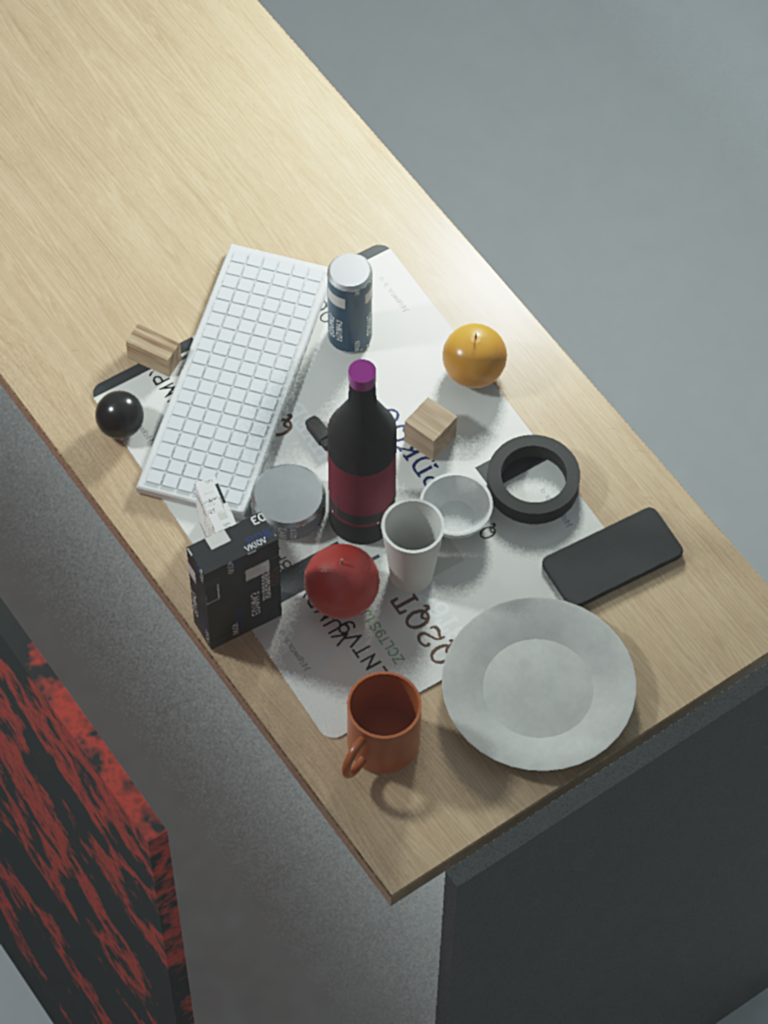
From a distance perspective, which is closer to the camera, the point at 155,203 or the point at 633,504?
the point at 633,504

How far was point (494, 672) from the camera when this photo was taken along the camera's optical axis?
3.11 m

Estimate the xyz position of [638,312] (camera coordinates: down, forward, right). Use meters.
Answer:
(-0.309, 4.355, 0.394)

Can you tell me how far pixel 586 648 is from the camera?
3.12m

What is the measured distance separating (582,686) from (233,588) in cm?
40.2

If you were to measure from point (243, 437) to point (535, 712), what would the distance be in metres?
0.48

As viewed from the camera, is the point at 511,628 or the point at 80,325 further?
the point at 80,325

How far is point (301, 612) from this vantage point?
3.15 meters

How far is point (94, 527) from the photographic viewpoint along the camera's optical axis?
13.620ft

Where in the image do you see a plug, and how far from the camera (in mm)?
(317, 431), 3252 mm

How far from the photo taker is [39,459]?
4.21 meters

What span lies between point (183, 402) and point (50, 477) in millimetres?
962

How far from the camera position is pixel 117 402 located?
3.22 metres

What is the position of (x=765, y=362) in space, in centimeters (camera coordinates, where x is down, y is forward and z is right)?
(-22.9, 431.0, 58.5)

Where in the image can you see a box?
(235, 580)

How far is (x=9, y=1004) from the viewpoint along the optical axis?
12.378 ft

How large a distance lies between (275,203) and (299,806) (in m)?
0.93

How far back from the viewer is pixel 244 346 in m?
3.31

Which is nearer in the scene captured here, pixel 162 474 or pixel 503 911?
pixel 503 911
